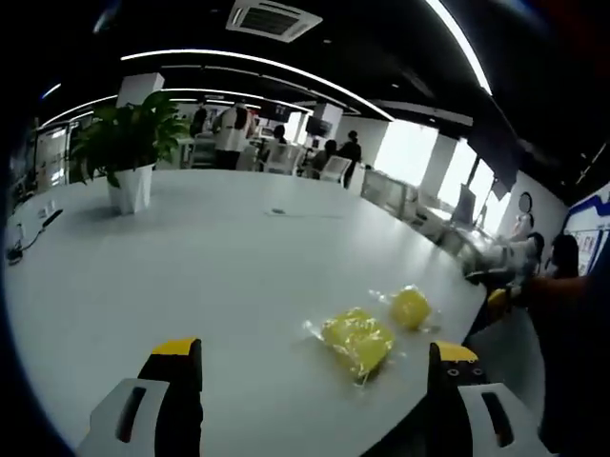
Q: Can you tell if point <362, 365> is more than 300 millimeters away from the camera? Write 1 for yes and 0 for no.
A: 0
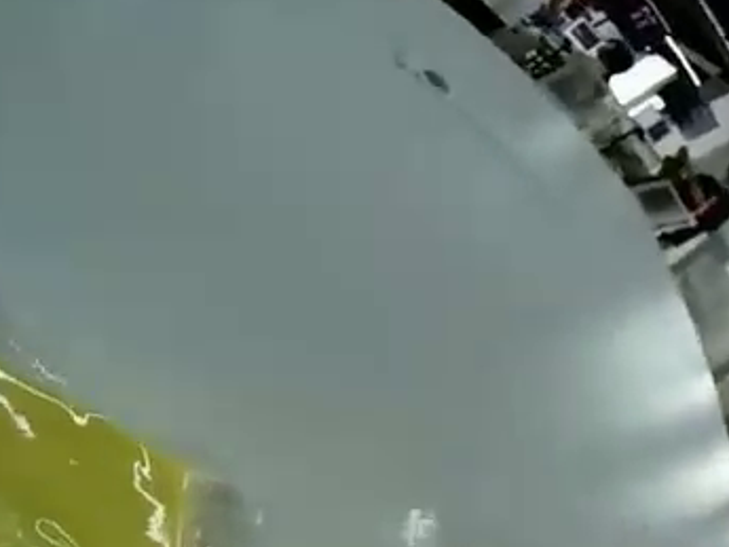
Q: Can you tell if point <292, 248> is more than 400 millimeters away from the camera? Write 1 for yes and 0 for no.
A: 0
